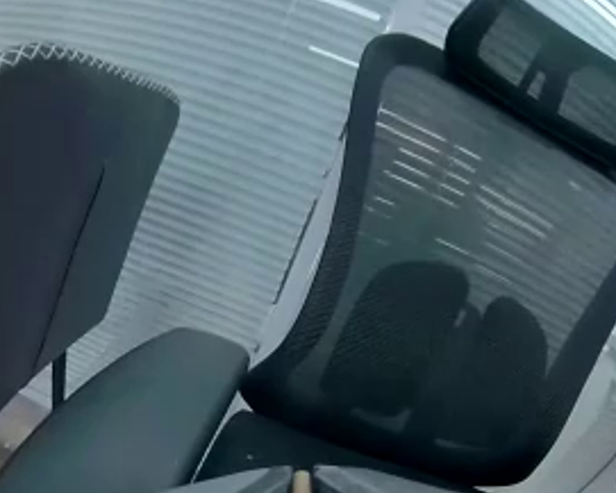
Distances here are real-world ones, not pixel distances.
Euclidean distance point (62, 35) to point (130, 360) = 65.0 cm.
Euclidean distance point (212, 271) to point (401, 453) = 44.6 cm.
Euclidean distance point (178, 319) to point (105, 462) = 53.0 cm.
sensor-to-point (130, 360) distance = 21.1 cm.
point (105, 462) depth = 13.3 cm.
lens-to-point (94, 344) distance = 65.4 cm.
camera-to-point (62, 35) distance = 51.5 cm.
